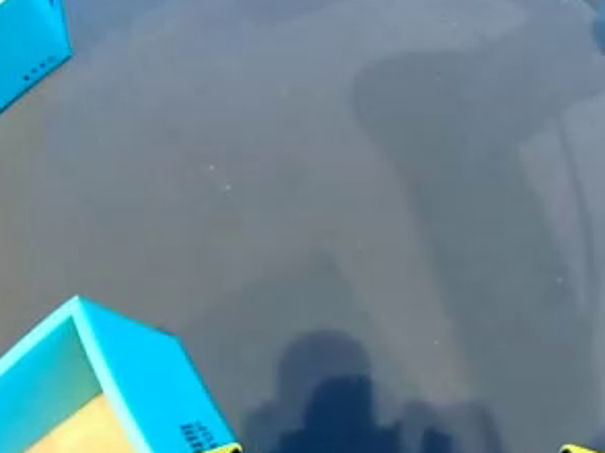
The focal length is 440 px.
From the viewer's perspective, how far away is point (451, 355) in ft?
1.03

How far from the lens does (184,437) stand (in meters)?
0.23

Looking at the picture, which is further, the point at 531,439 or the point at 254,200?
the point at 254,200

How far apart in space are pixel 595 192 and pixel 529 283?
129 millimetres

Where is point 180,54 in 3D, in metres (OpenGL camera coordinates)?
(-0.148, 0.198, -0.464)

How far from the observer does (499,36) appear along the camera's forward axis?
1.442ft

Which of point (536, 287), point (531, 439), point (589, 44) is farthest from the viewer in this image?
point (589, 44)

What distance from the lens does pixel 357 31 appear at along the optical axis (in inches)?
17.78

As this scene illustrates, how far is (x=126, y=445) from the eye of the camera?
0.31 metres

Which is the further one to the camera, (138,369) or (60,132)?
(60,132)

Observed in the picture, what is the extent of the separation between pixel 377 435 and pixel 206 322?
16.2 cm

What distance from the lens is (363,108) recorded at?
40.8 cm

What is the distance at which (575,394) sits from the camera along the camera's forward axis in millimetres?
288

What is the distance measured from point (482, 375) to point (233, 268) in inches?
8.66

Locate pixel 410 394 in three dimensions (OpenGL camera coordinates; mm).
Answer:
(80, -127, -306)

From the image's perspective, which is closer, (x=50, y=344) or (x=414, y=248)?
(x=50, y=344)

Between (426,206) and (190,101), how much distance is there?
262 mm

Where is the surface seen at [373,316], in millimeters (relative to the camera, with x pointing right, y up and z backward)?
(55, -70, -332)

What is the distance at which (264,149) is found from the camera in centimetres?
40.0

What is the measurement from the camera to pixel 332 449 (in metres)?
0.30

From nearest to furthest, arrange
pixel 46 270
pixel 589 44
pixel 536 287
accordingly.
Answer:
1. pixel 536 287
2. pixel 46 270
3. pixel 589 44

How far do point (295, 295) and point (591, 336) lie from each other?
257 millimetres
